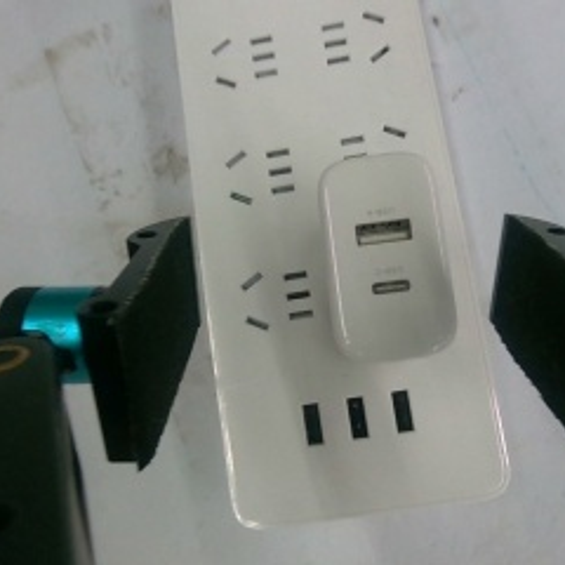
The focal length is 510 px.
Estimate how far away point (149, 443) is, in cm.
8.8
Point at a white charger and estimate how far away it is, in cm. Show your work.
Location: (387, 257)
Endpoints: (371, 156), (400, 358)
Size in the image = sqrt((400 - 371)**2 + (358 - 156)**2) = 204 px
Physical size ~ 4.6 cm
Distance = focal length * physical size / size in the image = 510 * 4.6 / 204 = 11.5 cm
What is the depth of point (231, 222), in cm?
16.9
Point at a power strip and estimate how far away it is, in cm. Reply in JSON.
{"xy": [278, 107], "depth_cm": 17.2}
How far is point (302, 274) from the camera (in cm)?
16.4
